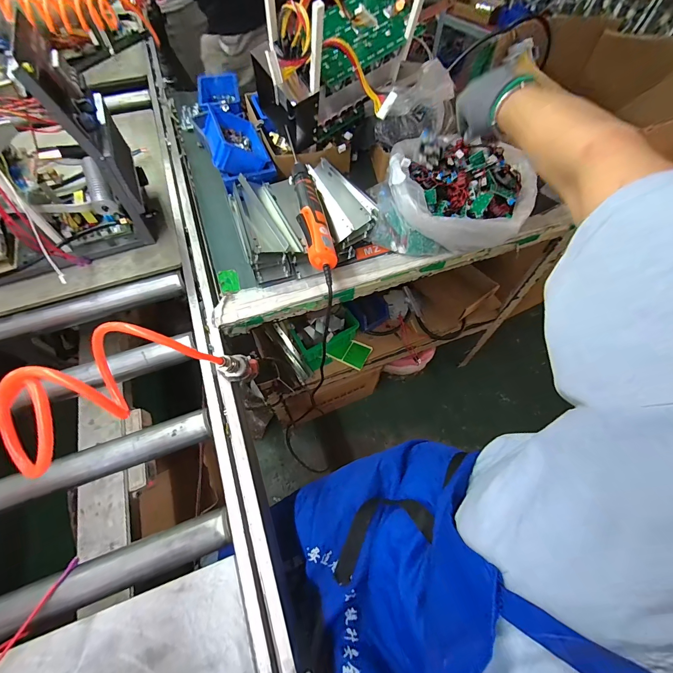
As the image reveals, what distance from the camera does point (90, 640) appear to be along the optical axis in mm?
363

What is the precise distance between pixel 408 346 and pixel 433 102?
23.63 inches

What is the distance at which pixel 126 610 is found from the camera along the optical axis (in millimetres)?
373

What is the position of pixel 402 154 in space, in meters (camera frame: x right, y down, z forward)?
(0.120, -0.332, 0.585)

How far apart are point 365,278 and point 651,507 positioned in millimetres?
482

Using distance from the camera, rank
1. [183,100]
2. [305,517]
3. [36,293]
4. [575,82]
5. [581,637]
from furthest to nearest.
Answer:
1. [575,82]
2. [183,100]
3. [36,293]
4. [305,517]
5. [581,637]

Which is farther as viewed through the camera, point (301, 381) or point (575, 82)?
point (575, 82)

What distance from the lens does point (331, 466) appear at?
113.5 centimetres

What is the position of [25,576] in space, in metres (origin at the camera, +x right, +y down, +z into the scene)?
(-0.929, 0.718, 0.960)

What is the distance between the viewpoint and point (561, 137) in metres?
0.291

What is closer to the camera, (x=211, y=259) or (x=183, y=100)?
(x=211, y=259)

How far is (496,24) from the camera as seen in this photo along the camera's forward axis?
1.742 metres

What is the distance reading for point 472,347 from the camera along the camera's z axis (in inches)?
46.79

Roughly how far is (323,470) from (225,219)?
2.875 ft

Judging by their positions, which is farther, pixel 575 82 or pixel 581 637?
pixel 575 82

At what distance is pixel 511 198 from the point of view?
1.974ft

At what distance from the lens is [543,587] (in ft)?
0.608

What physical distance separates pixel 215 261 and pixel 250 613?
528 mm

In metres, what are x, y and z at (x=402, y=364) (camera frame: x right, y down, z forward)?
(0.243, 0.103, 1.176)

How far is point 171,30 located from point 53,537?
6.328ft

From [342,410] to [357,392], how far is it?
116mm

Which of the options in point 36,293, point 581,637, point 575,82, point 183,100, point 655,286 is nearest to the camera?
point 581,637

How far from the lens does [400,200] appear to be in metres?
0.553
